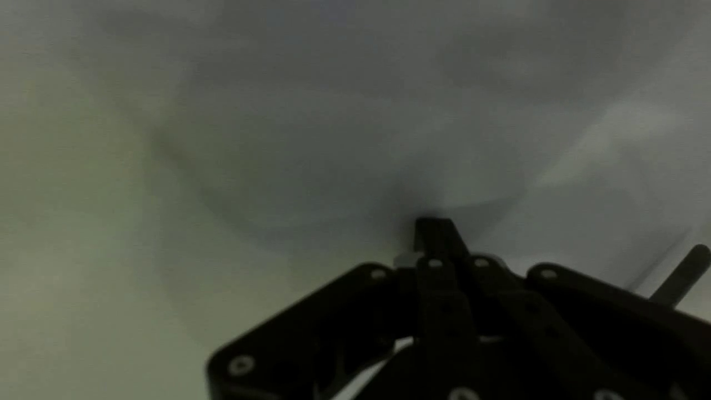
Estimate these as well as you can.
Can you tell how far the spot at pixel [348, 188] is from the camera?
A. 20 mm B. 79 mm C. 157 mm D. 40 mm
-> C.
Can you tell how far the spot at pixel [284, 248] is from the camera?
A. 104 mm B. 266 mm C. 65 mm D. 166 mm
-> D.
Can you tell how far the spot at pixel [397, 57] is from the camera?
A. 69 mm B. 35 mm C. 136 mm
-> C.
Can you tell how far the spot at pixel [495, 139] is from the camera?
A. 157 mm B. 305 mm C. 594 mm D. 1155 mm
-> A.
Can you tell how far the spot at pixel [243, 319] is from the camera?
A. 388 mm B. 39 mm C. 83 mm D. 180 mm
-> D.
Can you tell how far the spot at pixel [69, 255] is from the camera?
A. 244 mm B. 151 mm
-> B.
